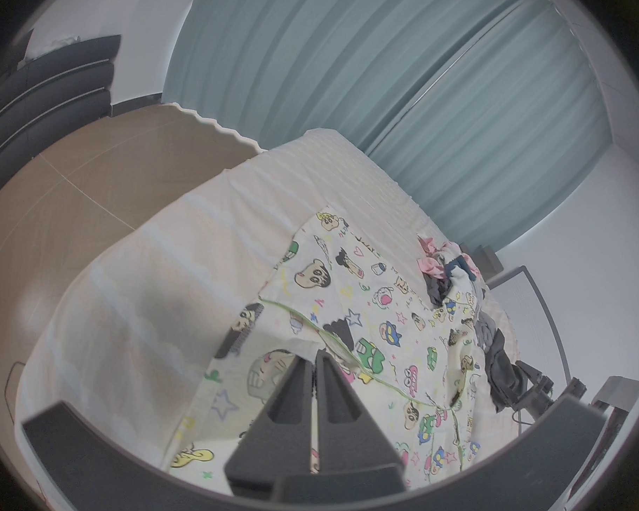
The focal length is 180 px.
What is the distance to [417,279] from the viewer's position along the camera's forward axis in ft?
1.459

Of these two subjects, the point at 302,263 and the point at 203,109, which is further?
the point at 203,109

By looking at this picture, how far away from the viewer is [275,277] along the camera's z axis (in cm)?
20.7

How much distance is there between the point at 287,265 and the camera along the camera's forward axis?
225 millimetres

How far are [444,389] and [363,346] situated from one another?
0.240 m

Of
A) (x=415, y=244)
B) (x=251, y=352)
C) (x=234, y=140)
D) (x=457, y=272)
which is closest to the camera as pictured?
(x=251, y=352)

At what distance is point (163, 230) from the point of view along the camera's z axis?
160 mm

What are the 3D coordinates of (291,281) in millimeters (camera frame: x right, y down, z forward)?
(-32, 30, 204)

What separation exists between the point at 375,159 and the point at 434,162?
42.1 cm

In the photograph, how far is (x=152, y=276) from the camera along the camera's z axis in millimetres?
131

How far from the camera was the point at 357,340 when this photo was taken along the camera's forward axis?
214 millimetres

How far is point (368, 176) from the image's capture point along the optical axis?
71.4cm

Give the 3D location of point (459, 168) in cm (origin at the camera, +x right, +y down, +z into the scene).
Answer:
(101.3, -62.7, 103.8)

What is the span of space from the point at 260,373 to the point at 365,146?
1296mm

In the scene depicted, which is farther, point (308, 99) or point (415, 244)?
point (308, 99)

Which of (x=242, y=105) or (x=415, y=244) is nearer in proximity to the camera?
(x=415, y=244)

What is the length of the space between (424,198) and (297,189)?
1.295 metres

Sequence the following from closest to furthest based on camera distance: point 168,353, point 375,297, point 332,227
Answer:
point 168,353 → point 375,297 → point 332,227

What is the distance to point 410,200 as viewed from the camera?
1005 mm

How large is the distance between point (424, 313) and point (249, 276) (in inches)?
14.56

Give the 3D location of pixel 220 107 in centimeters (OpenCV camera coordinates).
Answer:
(-70.0, -107.4, 97.8)

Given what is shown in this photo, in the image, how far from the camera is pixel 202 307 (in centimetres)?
14.6

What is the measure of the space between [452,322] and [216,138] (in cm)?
154.1
